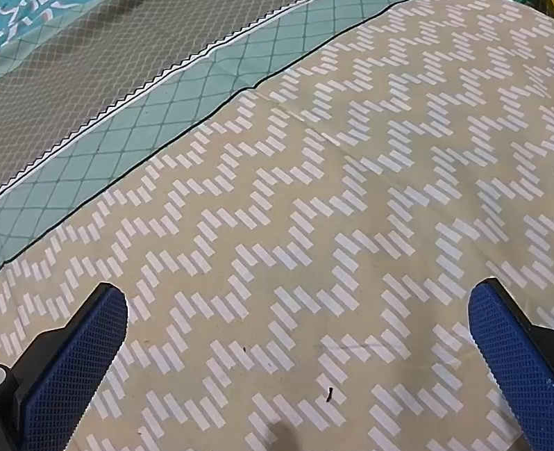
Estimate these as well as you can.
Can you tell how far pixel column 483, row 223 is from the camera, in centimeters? Depth: 20.5 centimeters.
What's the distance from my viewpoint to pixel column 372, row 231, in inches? The camera is 8.6 inches from pixel column 372, row 231.
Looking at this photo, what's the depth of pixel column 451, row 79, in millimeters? Close to 276 millimeters.
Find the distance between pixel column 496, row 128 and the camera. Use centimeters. About 24.2 centimeters from the camera.
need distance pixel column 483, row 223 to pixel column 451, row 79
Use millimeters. 127 millimeters
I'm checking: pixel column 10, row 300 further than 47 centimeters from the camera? No.
